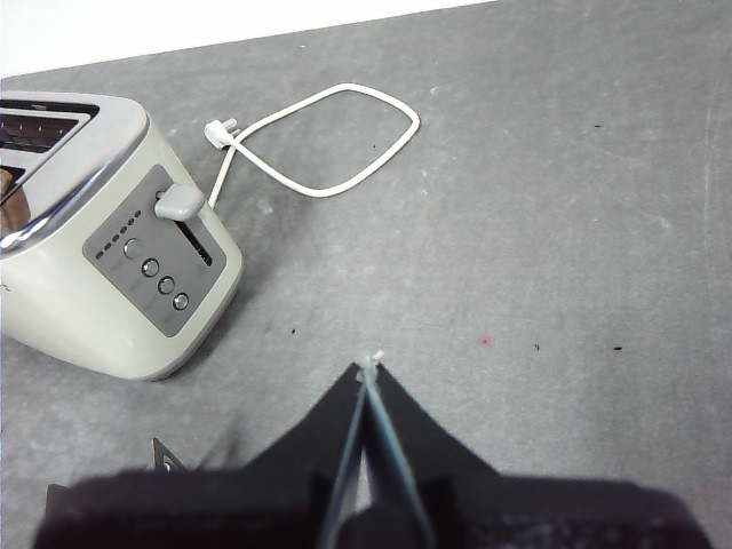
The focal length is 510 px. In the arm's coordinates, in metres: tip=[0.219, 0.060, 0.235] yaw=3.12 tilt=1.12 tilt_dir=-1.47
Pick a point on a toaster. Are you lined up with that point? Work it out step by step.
Toaster: pixel (104, 286)
Going straight down, the gripper lands: below the picture
Error right in the picture ≈ -0.207 m
Error up in the picture ≈ 0.150 m
Picture right, in the arm's axes = (cos(yaw), sin(yaw)) = (cos(3.12), sin(3.12)) = (-1.000, 0.022)
Picture up, in the arm's axes = (-sin(yaw), cos(yaw)) = (-0.022, -1.000)
Move = error right * picture right + error up * picture up = -0.207 * (-1.000, 0.022) + 0.150 * (-0.022, -1.000) = (0.204, -0.155) m
Goal = tip + move = (0.219, 0.060) + (0.204, -0.155) = (0.423, -0.095) m
Distance to move = sqrt(0.204^2 + (-0.155)^2) = 0.256 m
Lined up (within 0.02 m)? 0.256 >= 0.02, so no
